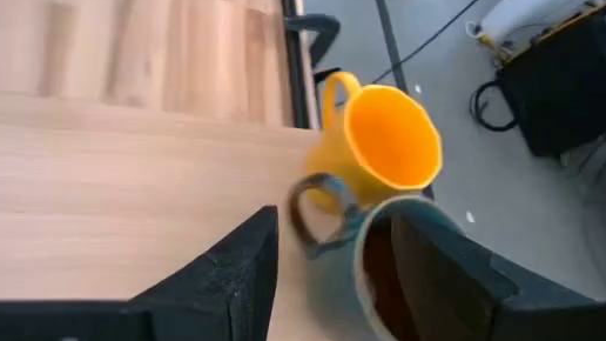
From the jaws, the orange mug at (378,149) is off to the right as seen in the photo.
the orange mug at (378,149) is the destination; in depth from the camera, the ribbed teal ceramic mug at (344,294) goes farther
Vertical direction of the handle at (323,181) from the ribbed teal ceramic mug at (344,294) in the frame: up
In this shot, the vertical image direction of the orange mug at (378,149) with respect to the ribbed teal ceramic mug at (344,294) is up.
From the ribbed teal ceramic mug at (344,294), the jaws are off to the left as seen in the photo.
